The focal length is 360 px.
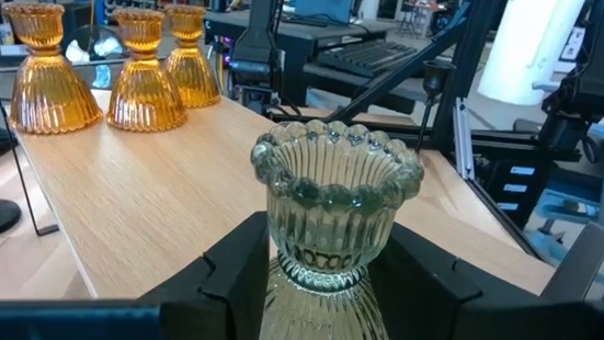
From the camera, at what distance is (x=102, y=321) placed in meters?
0.035

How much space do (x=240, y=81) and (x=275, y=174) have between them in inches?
23.52

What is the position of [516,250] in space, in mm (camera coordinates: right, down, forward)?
(123, 46, 207)

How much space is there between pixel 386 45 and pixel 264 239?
3.861 feet

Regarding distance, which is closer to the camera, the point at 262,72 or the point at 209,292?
the point at 209,292

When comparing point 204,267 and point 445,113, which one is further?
point 445,113

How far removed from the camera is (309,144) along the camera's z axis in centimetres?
9.4

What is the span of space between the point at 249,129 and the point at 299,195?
252mm

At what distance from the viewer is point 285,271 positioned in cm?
9.1

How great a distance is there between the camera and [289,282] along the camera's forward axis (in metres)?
0.090

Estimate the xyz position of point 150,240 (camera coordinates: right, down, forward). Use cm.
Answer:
(-7.8, 3.6, 17.8)

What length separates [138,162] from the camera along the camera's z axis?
0.247 m

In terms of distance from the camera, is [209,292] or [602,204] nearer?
[209,292]

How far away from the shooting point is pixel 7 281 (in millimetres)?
314

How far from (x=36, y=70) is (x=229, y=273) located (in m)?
0.294

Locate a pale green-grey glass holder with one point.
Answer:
(335, 228)

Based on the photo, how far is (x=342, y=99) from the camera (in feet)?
3.358

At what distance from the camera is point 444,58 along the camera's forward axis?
63.0 centimetres
